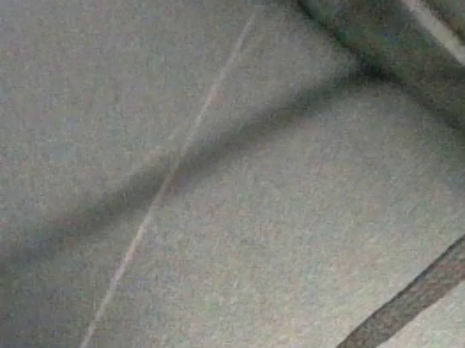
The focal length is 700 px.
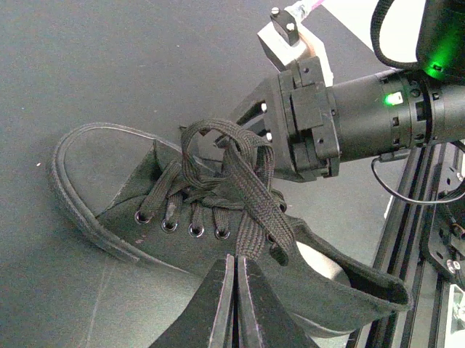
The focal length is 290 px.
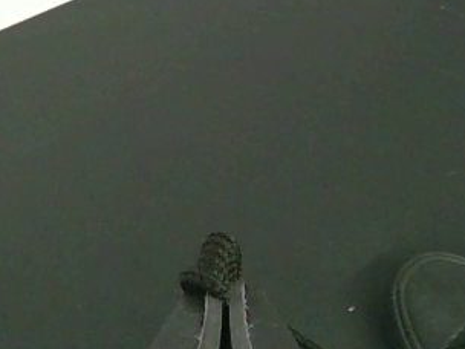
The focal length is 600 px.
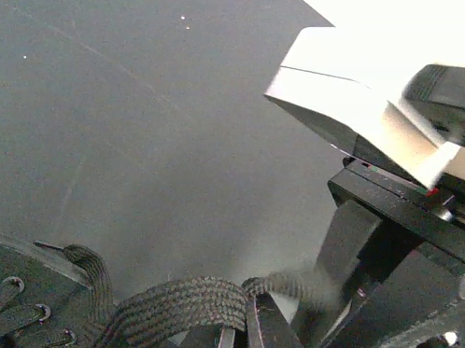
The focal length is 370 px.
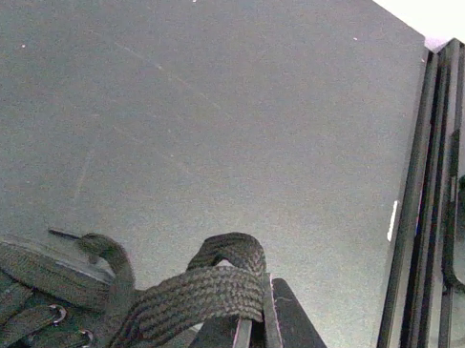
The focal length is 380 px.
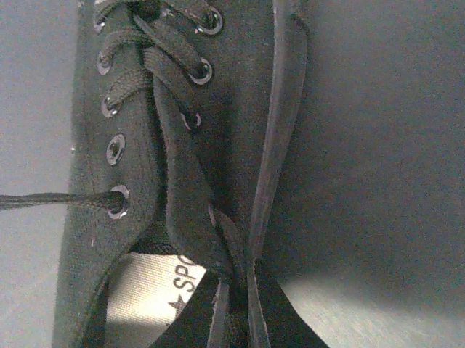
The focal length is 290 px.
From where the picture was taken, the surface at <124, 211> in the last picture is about 8.4 centimeters away.
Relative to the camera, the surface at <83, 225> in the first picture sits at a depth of 14.6 centimeters.
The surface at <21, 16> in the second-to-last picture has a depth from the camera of 27.5 centimeters.
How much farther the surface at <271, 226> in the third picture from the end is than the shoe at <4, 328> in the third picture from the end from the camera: 14.9 centimeters.
